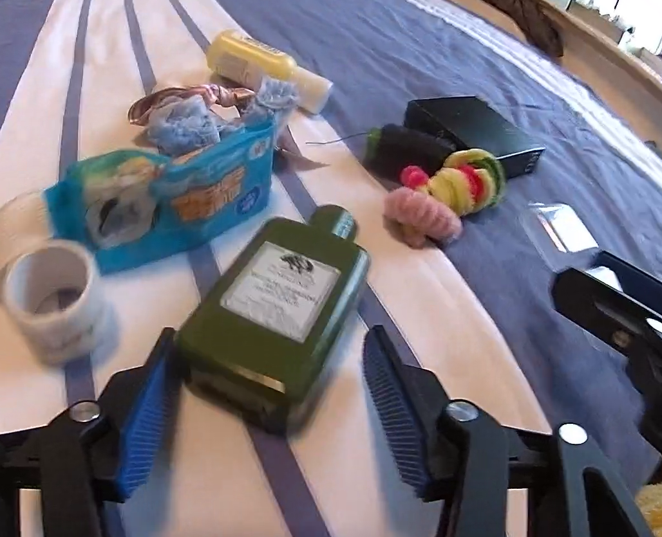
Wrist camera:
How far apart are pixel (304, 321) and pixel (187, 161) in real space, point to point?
About 6.4 centimetres
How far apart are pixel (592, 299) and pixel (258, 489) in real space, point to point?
About 12.6 centimetres
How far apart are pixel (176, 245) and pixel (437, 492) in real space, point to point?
About 12.1 centimetres
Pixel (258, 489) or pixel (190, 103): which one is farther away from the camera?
Pixel (190, 103)
